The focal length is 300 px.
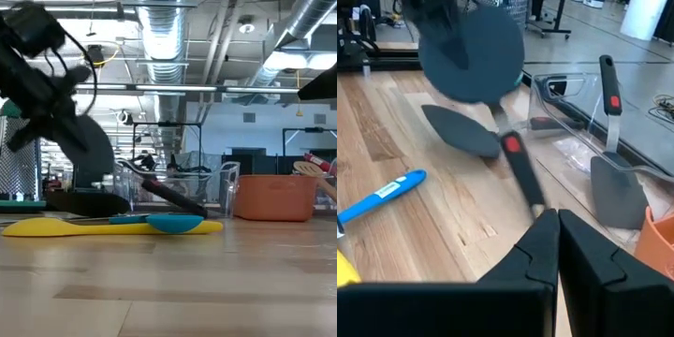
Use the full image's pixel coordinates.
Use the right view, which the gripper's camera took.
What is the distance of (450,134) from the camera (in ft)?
1.311

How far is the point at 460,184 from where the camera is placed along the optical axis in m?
0.379

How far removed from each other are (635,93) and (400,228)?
11.762ft

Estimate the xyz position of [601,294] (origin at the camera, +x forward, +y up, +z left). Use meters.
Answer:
(0.057, -0.024, -0.018)

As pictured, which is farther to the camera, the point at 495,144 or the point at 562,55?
the point at 562,55

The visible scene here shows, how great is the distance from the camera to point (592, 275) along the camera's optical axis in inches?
2.46

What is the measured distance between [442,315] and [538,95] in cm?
40.9

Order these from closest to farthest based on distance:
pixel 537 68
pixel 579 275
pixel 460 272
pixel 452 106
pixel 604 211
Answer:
pixel 579 275 < pixel 460 272 < pixel 604 211 < pixel 452 106 < pixel 537 68

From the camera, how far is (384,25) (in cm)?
350.1

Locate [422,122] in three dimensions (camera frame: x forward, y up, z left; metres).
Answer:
(0.482, 0.071, 0.127)

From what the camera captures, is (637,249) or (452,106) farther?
(452,106)

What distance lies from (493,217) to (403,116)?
0.807 feet

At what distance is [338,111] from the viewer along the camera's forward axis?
467mm

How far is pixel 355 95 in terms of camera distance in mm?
518

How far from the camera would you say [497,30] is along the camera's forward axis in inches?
13.48

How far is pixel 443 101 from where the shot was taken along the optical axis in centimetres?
55.0

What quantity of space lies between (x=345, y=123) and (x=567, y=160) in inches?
12.76
